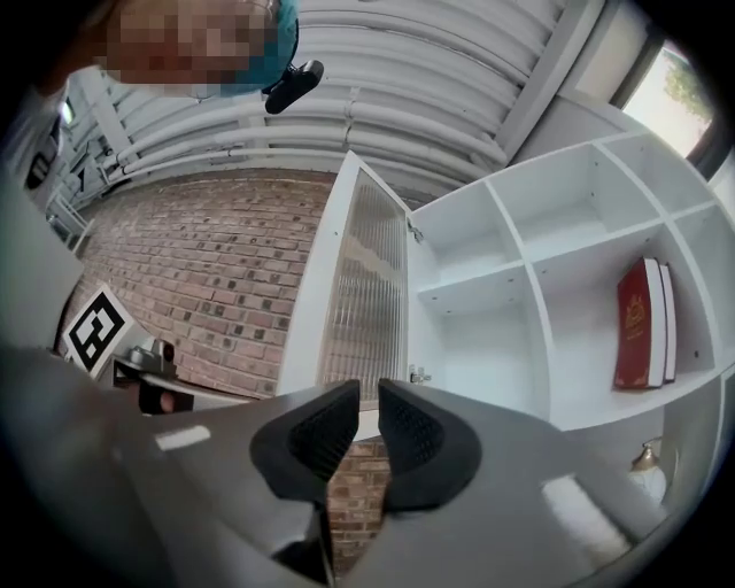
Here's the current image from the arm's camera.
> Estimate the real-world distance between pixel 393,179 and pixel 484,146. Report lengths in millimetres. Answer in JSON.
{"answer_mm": 641}
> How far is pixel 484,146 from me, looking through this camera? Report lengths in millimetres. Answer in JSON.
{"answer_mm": 733}
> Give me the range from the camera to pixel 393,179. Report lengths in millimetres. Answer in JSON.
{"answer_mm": 1123}
